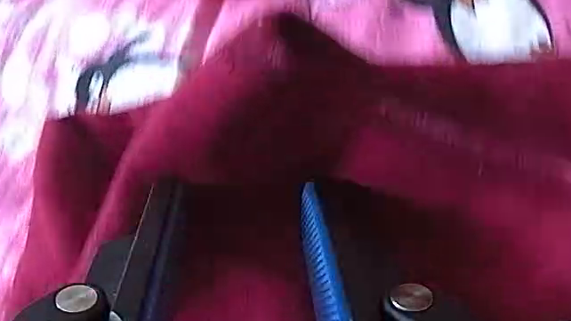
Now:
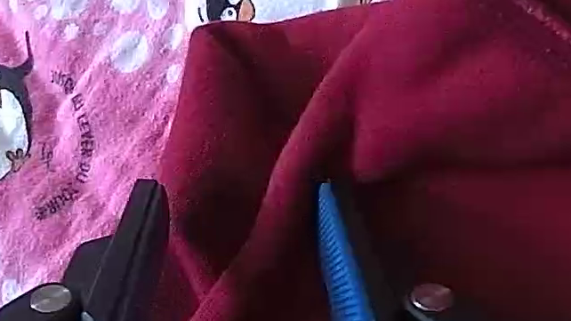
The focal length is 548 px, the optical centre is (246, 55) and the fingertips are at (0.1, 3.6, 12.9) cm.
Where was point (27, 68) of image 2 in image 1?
out of view
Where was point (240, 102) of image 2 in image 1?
[81, 175]
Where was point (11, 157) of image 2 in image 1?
out of view
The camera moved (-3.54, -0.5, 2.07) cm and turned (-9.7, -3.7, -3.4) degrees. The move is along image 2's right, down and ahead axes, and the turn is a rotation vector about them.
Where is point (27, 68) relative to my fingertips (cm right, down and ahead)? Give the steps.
Match in image 1: out of view, so can't triangulate
Estimated depth ≈ 19.1 cm
Right of the camera ≈ -8.1 cm
Down from the camera ≈ 0.5 cm
Offset = (right, down, depth) - fingertips = (-8.1, 0.5, 19.1) - (0.1, 3.6, 12.9) = (-8.2, -3.1, 6.2) cm
Would the fingertips close on that exact spot? no
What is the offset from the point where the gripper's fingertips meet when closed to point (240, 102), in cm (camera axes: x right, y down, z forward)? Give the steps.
Match in image 1: (81, 175)
Lens distortion: too large to triangulate
Estimated depth ≈ 12.9 cm
Right of the camera = (x - centre x) * depth / focal length = (240 - 246) * 12.9 / 548 = -0.1 cm
Down from the camera = (y - centre y) * depth / focal length = (102 - 55) * 12.9 / 548 = 1.1 cm
Offset = (right, down, depth) - fingertips = (-0.1, 1.1, 12.9) - (0.1, 3.6, 12.9) = (-0.2, -2.5, 0.0) cm
Would the fingertips close on that exact spot? no
